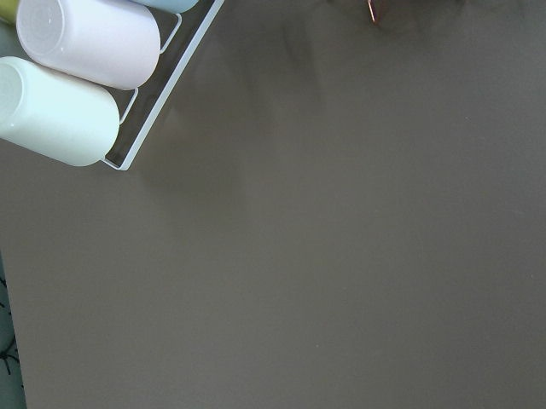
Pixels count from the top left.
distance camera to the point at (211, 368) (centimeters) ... 42.0
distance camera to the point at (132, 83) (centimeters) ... 33.8
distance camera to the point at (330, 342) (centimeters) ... 40.0
